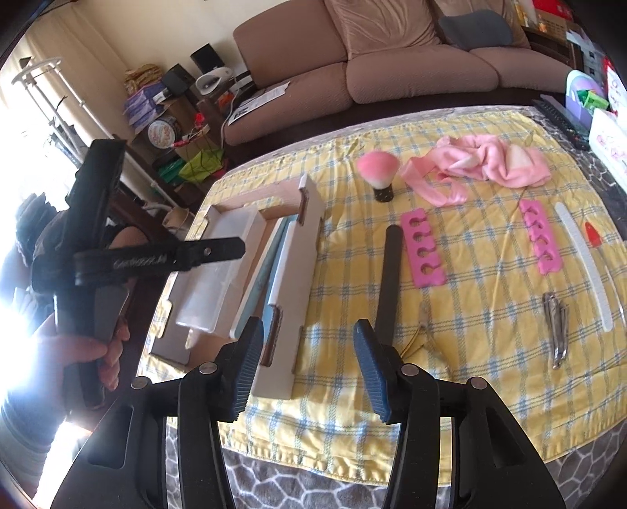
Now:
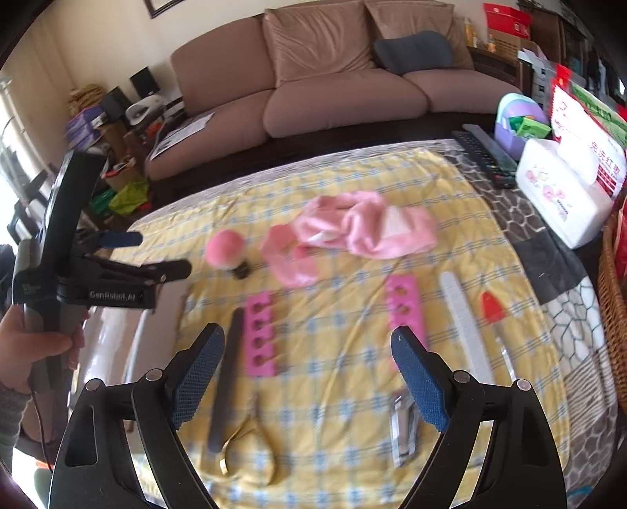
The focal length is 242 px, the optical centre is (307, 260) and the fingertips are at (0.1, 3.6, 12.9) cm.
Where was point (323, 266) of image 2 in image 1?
[467, 189]
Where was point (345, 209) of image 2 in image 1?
[472, 147]
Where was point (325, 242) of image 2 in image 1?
[464, 170]
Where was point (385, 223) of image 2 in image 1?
[511, 157]
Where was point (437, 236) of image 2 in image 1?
[550, 171]
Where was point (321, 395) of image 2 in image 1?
[489, 299]
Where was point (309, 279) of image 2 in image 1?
[460, 198]
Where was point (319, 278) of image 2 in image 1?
[466, 198]
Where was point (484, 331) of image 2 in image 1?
[592, 251]
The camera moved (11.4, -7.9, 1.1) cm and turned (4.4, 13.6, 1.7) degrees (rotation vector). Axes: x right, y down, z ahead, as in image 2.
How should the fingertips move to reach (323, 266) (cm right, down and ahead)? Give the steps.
Same point in image 1: (467, 189)
Lens distortion: too large to triangulate
Depth ≈ 28.6 cm
Right of the camera = (x - centre x) × depth / focal length = (323 - 307) × 28.6 / 242 = 1.9 cm
Down from the camera = (y - centre y) × depth / focal length = (266 - 260) × 28.6 / 242 = 0.7 cm
From the fingertips = (right, down, depth) - fingertips = (1.9, 0.7, 28.6) - (0.1, 3.6, 12.9) = (1.8, -2.9, 15.7) cm
Between the fingers? no
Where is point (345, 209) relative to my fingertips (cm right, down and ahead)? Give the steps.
Same point in image 1: (472, 147)
Lens distortion: too large to triangulate
Depth ≈ 31.5 cm
Right of the camera ≈ 5.1 cm
Down from the camera ≈ -6.8 cm
From the fingertips = (right, down, depth) - fingertips = (5.1, -6.8, 31.5) - (0.1, 3.6, 12.9) = (5.0, -10.4, 18.6) cm
Between the fingers? no
